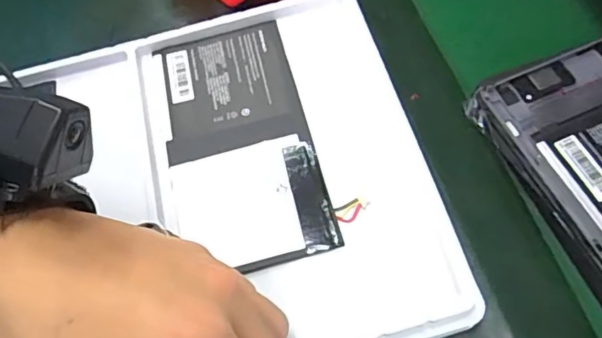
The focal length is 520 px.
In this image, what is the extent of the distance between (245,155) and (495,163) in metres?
0.158

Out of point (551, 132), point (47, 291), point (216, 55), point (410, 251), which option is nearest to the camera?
point (47, 291)

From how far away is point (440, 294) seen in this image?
275mm

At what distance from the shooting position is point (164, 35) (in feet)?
1.201

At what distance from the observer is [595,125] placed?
324mm

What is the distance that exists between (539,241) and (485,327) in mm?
64

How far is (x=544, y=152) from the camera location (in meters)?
0.318

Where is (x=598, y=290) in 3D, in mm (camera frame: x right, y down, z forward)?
(164, 67, 289)

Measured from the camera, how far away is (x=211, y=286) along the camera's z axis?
0.679 feet

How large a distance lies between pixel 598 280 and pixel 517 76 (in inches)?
5.34

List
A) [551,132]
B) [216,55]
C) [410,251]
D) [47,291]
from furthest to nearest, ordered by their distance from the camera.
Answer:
[216,55] → [551,132] → [410,251] → [47,291]

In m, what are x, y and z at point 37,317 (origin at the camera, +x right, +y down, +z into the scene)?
(-0.093, 0.052, 0.184)

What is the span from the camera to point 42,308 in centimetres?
18.5

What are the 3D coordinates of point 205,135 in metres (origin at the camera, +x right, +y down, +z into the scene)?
(-0.061, -0.022, 0.337)

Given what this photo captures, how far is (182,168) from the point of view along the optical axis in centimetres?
32.8

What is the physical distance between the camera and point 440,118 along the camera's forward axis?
13.79 inches

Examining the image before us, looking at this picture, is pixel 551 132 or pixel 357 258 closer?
pixel 357 258

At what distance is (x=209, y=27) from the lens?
0.369 m

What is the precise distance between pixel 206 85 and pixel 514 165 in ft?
0.672

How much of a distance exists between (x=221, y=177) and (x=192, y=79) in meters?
0.078

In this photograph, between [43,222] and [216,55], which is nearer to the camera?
[43,222]

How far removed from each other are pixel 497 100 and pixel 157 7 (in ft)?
0.902

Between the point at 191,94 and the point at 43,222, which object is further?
the point at 191,94
